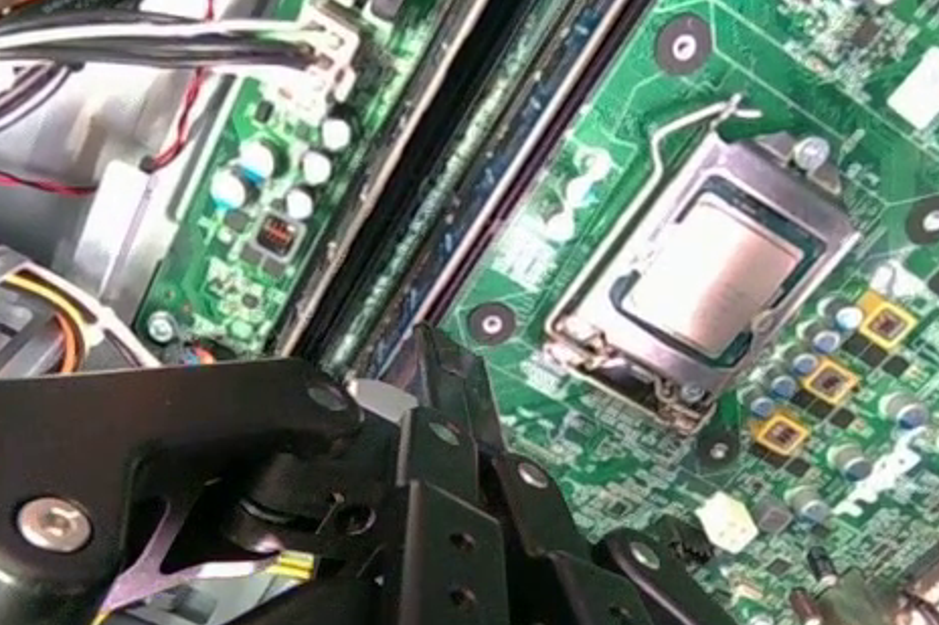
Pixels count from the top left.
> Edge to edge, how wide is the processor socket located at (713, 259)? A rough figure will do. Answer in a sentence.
The width across the processor socket located at (713, 259) works out to 67mm.
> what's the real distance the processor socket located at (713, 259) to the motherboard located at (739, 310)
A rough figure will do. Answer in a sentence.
The distance of the processor socket located at (713, 259) from the motherboard located at (739, 310) is about 15mm.
